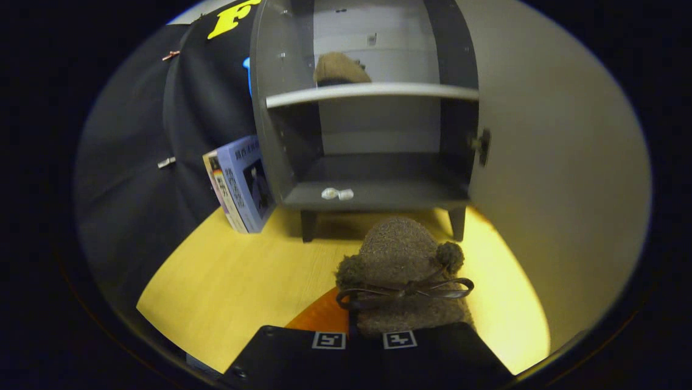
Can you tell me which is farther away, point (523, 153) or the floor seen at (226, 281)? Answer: The floor seen at (226, 281).
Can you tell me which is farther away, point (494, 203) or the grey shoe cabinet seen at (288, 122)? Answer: The grey shoe cabinet seen at (288, 122).
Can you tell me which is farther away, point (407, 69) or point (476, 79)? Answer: Point (407, 69).
